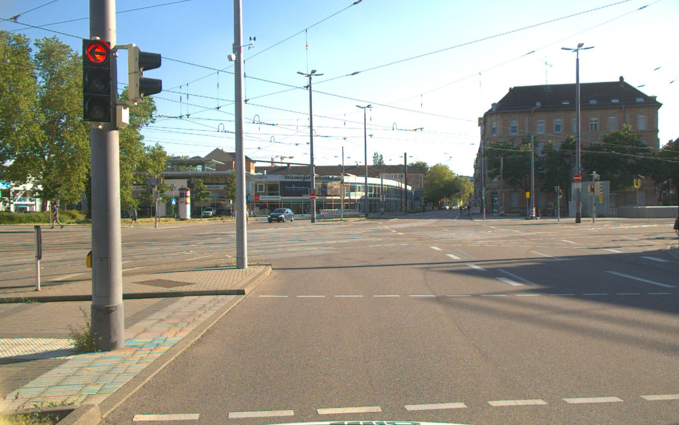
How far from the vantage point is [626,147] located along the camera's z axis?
250 ft

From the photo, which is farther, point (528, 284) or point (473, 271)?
point (473, 271)

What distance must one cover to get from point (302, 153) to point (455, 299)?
1650 inches

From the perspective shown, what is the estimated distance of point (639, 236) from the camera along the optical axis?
1164 inches

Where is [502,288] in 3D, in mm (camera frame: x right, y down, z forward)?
(3210, 1545, 11694)

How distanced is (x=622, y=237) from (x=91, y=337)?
2779 centimetres

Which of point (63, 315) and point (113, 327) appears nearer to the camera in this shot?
point (113, 327)

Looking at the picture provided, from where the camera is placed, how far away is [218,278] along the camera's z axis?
1164 cm

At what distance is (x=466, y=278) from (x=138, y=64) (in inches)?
366

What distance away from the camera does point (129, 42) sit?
6002mm

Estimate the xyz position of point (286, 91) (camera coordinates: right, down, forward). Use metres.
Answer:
(-2.10, -4.05, 20.62)

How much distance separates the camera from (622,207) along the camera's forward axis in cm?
7053

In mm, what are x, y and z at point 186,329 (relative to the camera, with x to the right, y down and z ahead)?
(-2019, 1462, 7268)

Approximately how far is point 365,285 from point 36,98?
56.9 metres

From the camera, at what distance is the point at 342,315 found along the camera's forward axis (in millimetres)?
8462

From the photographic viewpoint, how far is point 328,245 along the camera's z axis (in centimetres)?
2328

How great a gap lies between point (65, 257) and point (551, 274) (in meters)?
15.2

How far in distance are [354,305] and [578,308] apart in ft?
12.0

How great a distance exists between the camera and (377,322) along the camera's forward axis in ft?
26.0

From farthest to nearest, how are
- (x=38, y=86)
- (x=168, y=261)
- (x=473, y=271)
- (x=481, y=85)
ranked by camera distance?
(x=38, y=86)
(x=481, y=85)
(x=168, y=261)
(x=473, y=271)

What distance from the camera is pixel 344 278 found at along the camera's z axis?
508 inches

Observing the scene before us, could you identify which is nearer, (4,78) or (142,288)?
(142,288)

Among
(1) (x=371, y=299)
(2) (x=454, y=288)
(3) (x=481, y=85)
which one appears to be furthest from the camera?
(3) (x=481, y=85)
